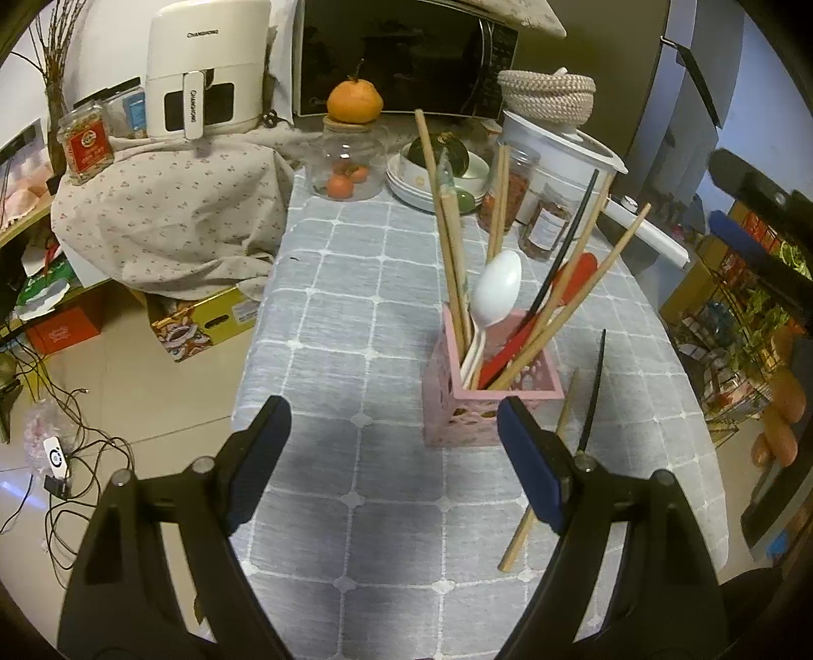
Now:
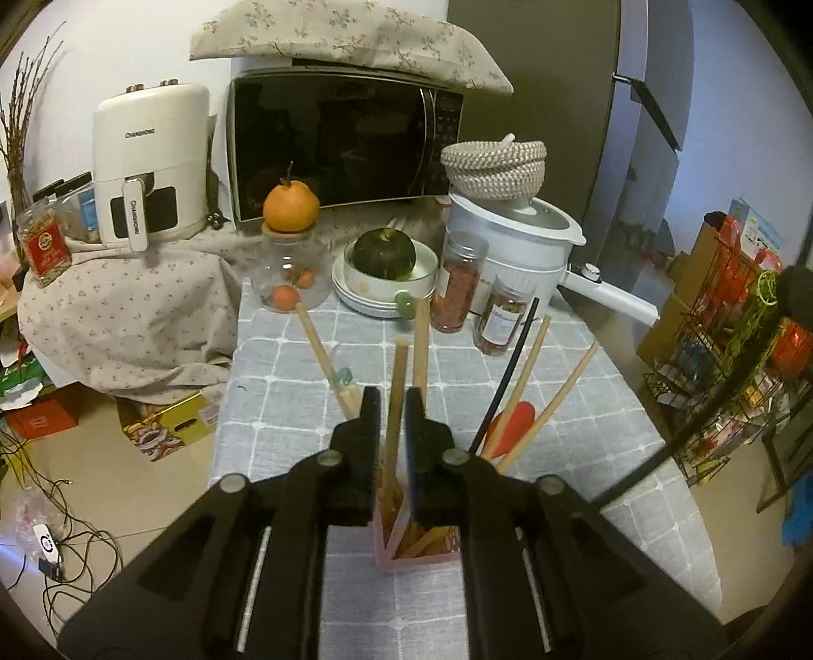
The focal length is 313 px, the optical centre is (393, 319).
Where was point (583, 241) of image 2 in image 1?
[625, 171]
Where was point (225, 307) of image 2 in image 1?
[274, 198]
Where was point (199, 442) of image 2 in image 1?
[228, 342]
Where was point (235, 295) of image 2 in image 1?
[284, 189]
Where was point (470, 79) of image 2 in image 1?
[526, 18]
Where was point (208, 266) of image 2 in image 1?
[261, 157]
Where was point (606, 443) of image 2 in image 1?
[638, 360]
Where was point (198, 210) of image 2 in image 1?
[254, 109]
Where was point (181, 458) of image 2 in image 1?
[207, 359]
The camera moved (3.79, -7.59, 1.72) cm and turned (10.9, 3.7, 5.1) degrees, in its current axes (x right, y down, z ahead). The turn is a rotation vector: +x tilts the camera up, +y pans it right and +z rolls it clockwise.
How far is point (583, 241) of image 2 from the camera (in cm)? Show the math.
Match in image 1: (625, 171)
Lens distortion: too large to triangulate
Depth by eye ~ 39.3 cm
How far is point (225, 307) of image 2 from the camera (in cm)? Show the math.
Match in image 1: (274, 198)
Lens distortion: too large to triangulate
Depth by eye ~ 49.2 cm
